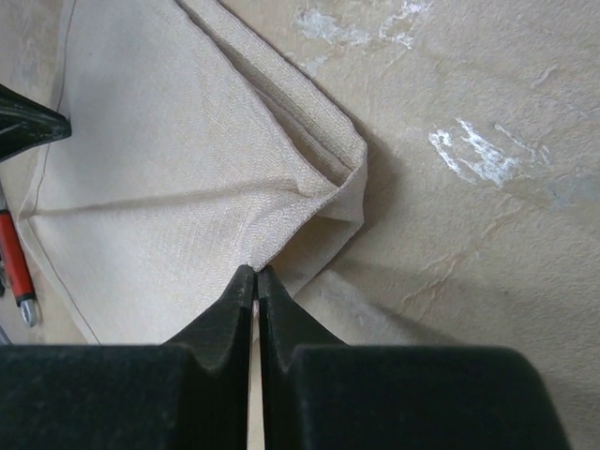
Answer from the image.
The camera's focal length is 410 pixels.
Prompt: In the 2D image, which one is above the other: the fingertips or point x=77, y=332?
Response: In the 2D image, the fingertips are above point x=77, y=332.

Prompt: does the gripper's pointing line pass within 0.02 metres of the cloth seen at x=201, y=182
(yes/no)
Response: No.

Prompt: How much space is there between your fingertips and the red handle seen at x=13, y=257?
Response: Approximately 39.4 centimetres.

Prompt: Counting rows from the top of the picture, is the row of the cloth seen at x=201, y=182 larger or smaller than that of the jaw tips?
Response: The row number is smaller for the cloth seen at x=201, y=182.

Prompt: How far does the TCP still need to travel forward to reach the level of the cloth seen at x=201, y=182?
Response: I'd say 6.3 centimetres.

